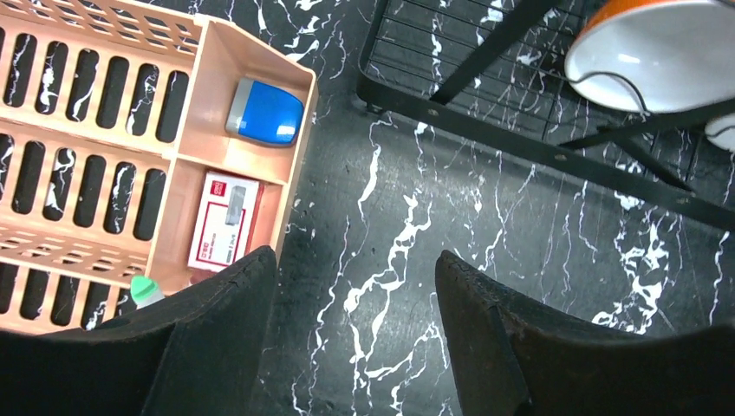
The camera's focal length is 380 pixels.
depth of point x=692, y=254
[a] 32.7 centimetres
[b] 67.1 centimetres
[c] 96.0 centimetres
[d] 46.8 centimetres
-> [a] 32.7 centimetres
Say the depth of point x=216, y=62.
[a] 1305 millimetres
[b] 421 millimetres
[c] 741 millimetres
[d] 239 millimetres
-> [d] 239 millimetres
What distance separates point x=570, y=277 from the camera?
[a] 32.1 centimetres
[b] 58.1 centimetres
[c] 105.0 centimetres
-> [a] 32.1 centimetres
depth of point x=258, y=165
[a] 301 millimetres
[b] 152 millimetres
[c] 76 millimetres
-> [a] 301 millimetres
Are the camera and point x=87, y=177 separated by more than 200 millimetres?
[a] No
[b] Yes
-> [b] Yes
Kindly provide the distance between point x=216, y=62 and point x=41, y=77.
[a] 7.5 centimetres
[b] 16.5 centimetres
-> [b] 16.5 centimetres
